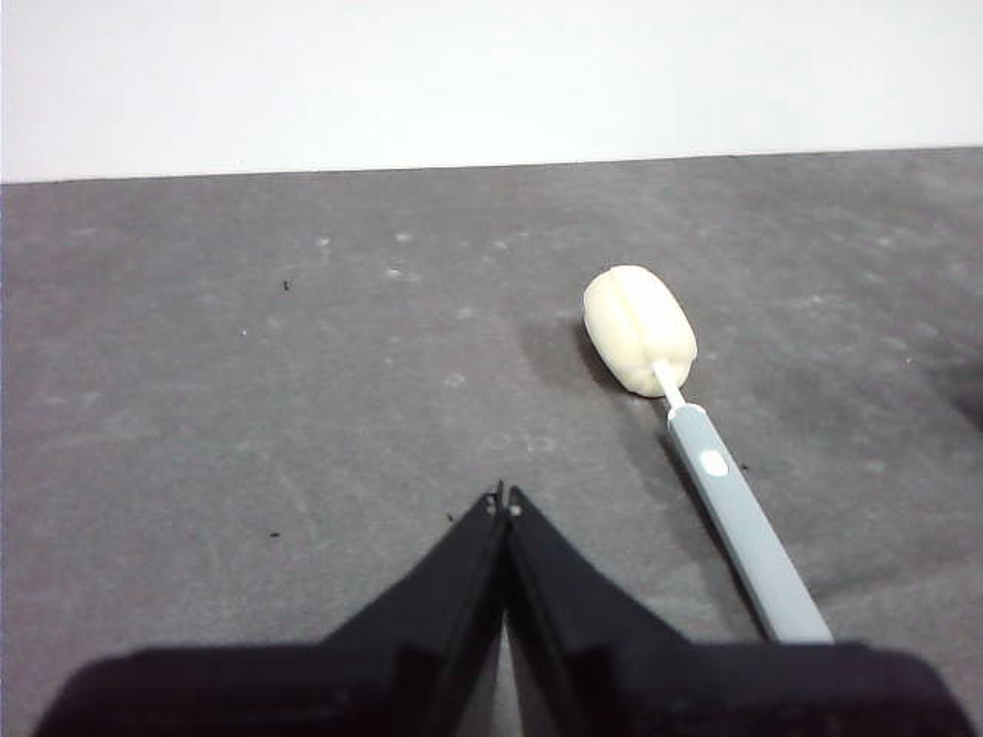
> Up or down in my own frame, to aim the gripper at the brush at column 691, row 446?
down
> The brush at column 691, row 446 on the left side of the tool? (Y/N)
N.
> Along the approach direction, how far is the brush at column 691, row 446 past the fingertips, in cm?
18.0
